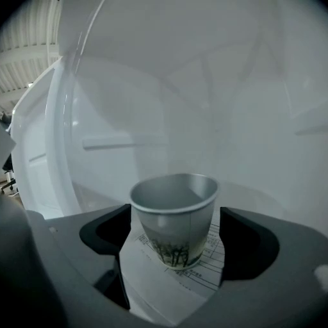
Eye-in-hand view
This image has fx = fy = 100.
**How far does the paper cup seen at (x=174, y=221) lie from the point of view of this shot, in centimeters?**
6.5 cm

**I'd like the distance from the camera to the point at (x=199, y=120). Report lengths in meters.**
0.348 m

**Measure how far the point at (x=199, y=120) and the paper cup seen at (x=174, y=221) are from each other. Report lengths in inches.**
15.0 in

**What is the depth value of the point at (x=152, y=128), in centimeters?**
47.8 cm

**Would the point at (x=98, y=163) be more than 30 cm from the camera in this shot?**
yes

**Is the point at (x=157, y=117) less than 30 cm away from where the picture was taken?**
no

